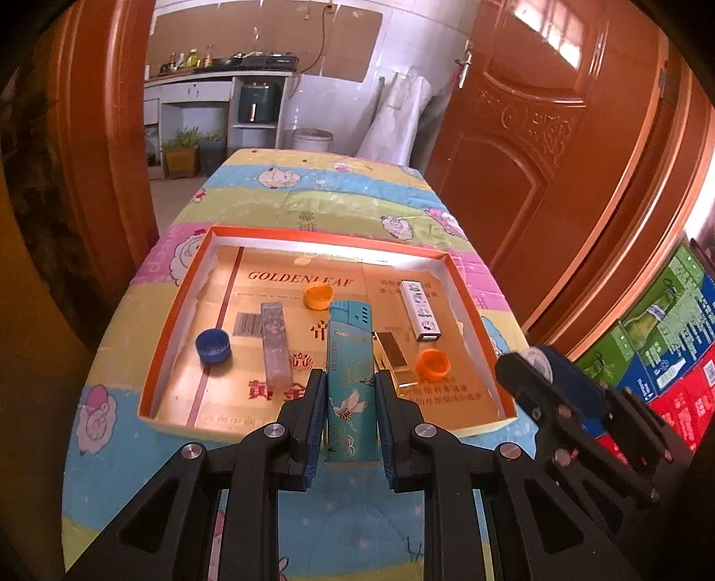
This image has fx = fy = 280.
the white USB stick @ (x=419, y=309) z-depth: 28.6 cm
point-to-point distance the grey block @ (x=276, y=344)–the teal lighter @ (x=350, y=380): 10.7 cm
the colourful cartoon cloth @ (x=340, y=197) camera depth: 45.4 cm
the grey block @ (x=276, y=344) observed depth: 20.7 cm
the teal lighter @ (x=350, y=380) observed depth: 11.7 cm
the blue cap @ (x=213, y=345) vs the surface at (x=385, y=294) farther: The surface at (x=385, y=294)
the yellow-orange cap @ (x=318, y=296) camera range: 27.1 cm
